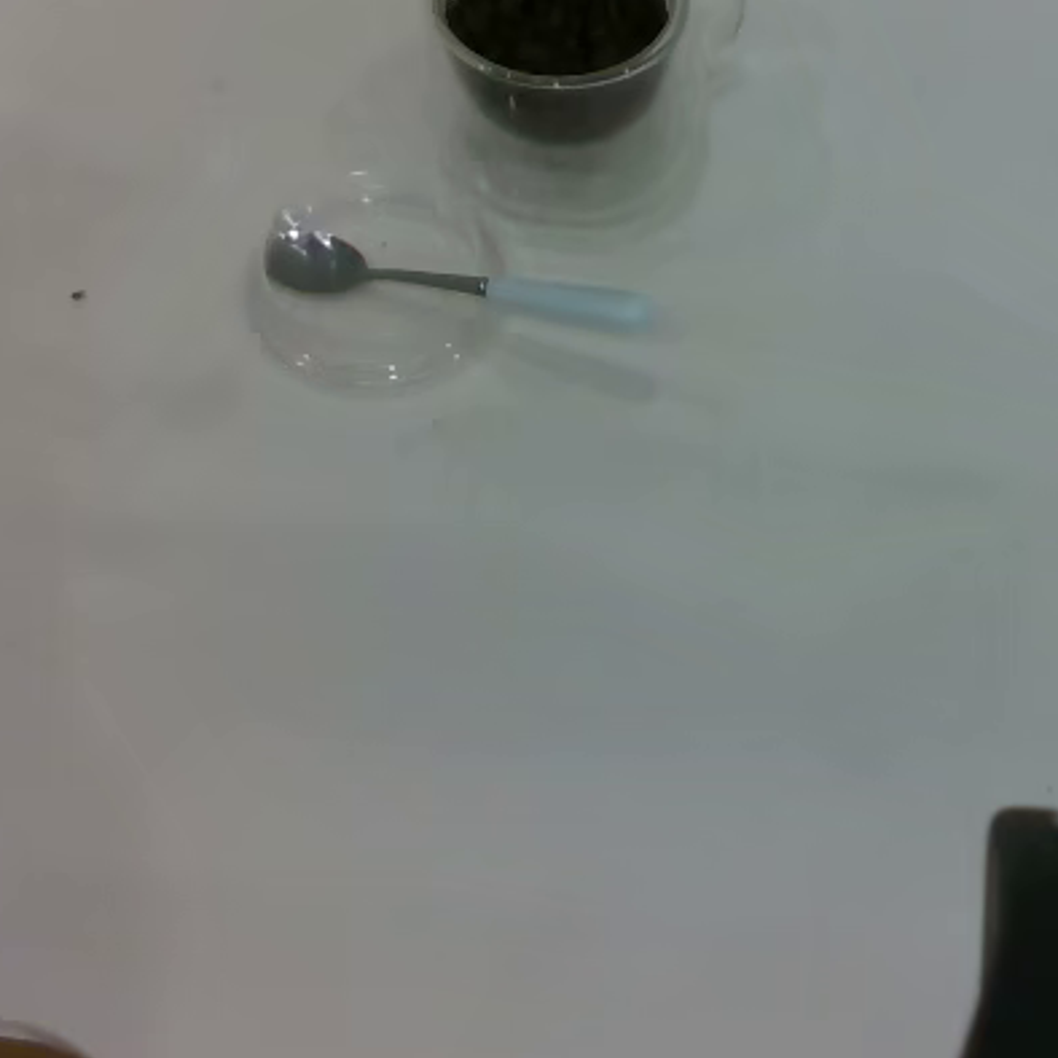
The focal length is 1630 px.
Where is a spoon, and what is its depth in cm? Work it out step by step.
Position in the image: (320, 261)
Edges: (264, 252), (646, 327)
Apparent size = √((646 − 264)² + (327 − 252)²) = 389 px
Actual size ≈ 13.4 cm
Depth = focal length × actual size ÷ apparent size = 1630 × 13.4 ÷ 389 = 56.1 cm
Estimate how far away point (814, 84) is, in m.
0.633
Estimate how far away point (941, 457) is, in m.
0.546
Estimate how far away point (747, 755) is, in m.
0.486
